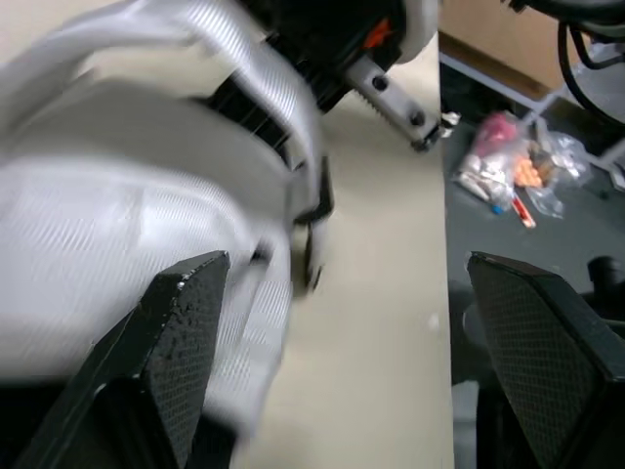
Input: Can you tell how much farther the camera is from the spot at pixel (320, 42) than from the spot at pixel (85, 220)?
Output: Just about 4.7 cm.
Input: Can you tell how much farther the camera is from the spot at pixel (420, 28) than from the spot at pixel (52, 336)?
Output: Just about 7.2 cm.
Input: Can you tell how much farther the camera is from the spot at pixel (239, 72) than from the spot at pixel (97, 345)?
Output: Just about 4.2 cm.
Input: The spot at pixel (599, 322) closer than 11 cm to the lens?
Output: Yes.
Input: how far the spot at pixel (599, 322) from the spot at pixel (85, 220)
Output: It comes to 10.9 cm.
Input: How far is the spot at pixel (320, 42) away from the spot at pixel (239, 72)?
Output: roughly 5.0 cm
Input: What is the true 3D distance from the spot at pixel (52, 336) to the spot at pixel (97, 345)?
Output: The distance is about 3.3 cm.
